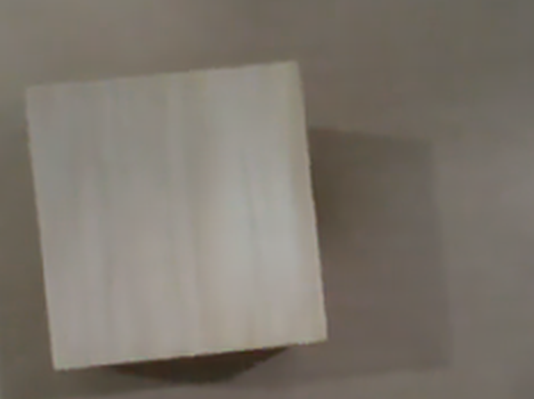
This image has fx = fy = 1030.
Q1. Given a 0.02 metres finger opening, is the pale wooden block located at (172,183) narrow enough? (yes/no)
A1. No.

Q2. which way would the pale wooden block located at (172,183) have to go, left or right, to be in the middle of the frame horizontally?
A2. Right.

